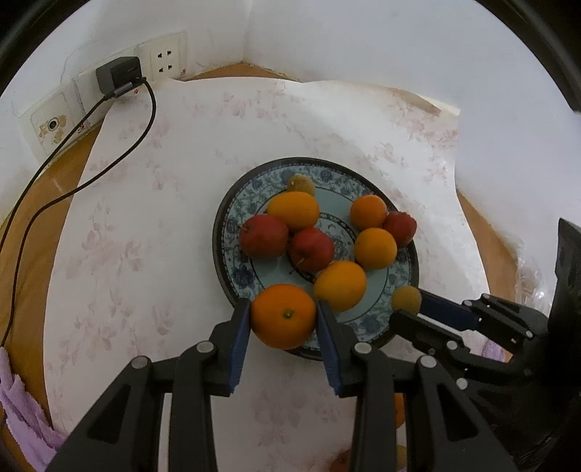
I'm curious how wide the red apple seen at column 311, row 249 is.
31mm

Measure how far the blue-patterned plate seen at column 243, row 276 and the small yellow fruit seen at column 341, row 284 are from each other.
66mm

